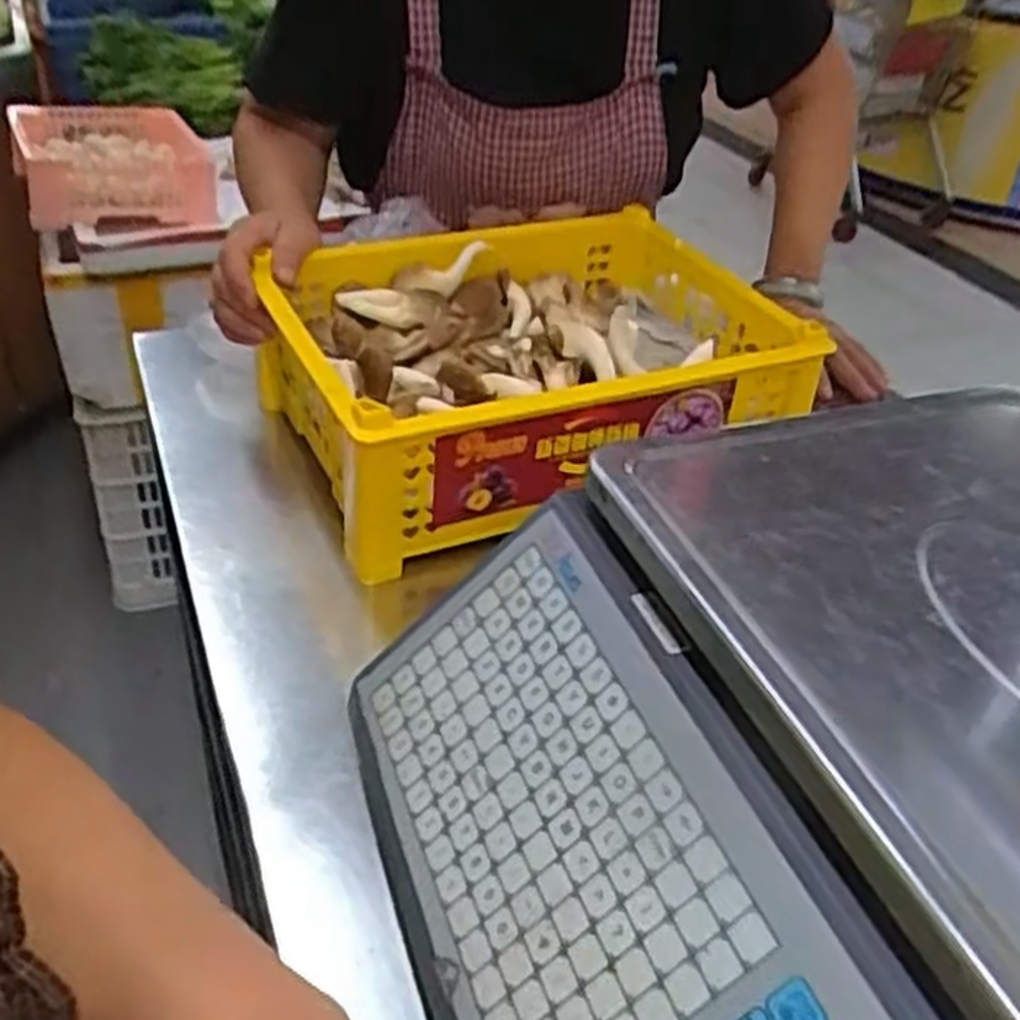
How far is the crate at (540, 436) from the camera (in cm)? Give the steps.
Edges: (342, 535), (829, 337)
Actual size ≈ 37.8 cm
Apparent size = √((829 - 342)² + (535 - 337)²) = 526 px
Focal length ≈ 1020 px
Depth = focal length · actual size / apparent size = 1020 · 37.8 / 526 = 73.3 cm
